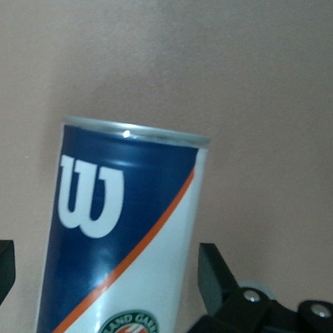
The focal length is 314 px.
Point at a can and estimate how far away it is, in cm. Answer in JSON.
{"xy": [124, 228], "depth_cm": 12.8}
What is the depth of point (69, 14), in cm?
20.0
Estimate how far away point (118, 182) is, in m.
0.13
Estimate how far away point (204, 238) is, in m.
0.20
